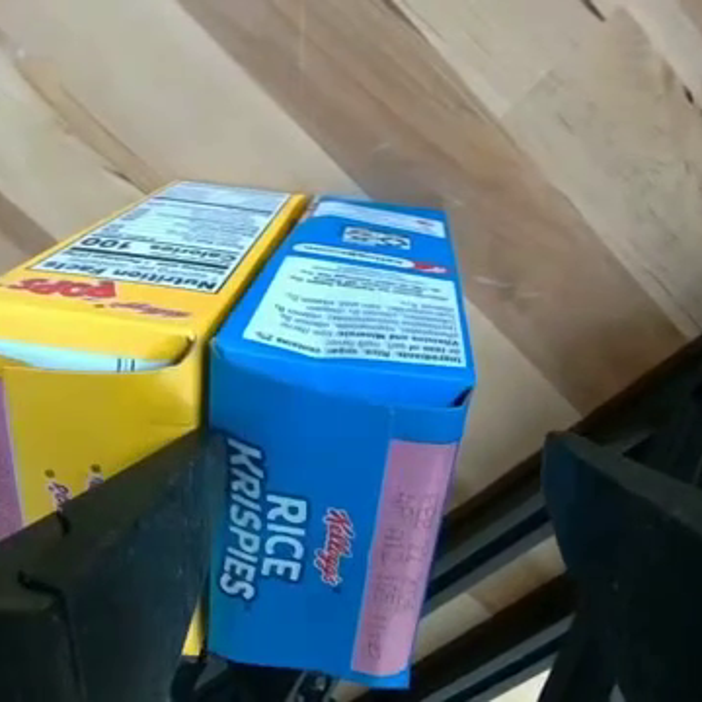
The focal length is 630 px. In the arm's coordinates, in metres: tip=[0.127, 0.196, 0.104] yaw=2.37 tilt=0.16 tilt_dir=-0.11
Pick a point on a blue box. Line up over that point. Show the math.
Blue box: at (346, 429)
Where the gripper would land: (377, 459)
Offset right in the image ≈ -0.005 m
Offset up in the image ≈ 0.009 m
Image right, in the arm's axes = (cos(yaw), sin(yaw)) = (cos(2.37), sin(2.37)) = (-0.717, 0.697)
Image up, in the arm's axes = (-sin(yaw), cos(yaw)) = (-0.697, -0.717)
Move = offset right × image right + offset up × image up = -0.005 × (-0.717, 0.697) + 0.009 × (-0.697, -0.717) = (-0.003, -0.010) m
Target = tip + move = (0.127, 0.196) + (-0.003, -0.010) = (0.124, 0.186) m
Length of the move = √((-0.003)² + (-0.010)²) = 0.010 m
Lined up before the move (within 0.02 m)? 0.010 < 0.02, so yes
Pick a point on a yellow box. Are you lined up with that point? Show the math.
Yellow box: at (104, 390)
Where the gripper would land: (377, 459)
Offset right in the image ≈ -0.044 m
Offset up in the image ≈ 0.014 m
Image right, in the arm's axes = (cos(yaw), sin(yaw)) = (cos(2.37), sin(2.37)) = (-0.717, 0.697)
Image up, in the arm's axes = (-sin(yaw), cos(yaw)) = (-0.697, -0.717)
Move = offset right × image right + offset up × image up = -0.044 × (-0.717, 0.697) + 0.014 × (-0.697, -0.717) = (0.022, -0.041) m
Target = tip + move = (0.127, 0.196) + (0.022, -0.041) = (0.149, 0.155) m
Length of the move = √(0.022² + (-0.041)²) = 0.047 m
Lined up (within 0.02 m)? 0.047 ≥ 0.02, so no
